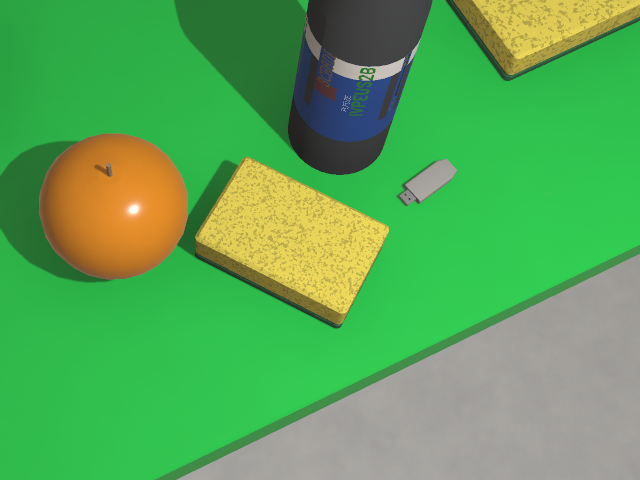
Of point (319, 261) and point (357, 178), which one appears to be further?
point (357, 178)

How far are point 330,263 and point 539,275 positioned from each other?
0.426 feet

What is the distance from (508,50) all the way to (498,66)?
0.02 metres

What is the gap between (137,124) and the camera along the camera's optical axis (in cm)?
62.0

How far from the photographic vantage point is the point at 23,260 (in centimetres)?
57.7

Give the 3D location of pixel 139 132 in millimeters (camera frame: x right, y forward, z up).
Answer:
(-107, 618, 64)

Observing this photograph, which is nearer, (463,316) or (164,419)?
(164,419)

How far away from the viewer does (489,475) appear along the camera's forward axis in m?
1.48

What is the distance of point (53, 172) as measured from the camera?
21.05 inches

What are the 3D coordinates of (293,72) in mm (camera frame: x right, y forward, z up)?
(-17, 648, 104)

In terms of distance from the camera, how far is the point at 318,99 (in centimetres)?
55.8

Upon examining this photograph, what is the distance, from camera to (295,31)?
661mm

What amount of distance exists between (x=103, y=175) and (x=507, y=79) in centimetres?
27.5

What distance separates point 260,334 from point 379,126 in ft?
0.44

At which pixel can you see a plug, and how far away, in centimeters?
(428,182), 62.0 centimeters

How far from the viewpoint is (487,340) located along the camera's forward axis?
156.2cm

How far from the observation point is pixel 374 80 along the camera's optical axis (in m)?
0.53

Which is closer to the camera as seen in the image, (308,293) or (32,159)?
(308,293)
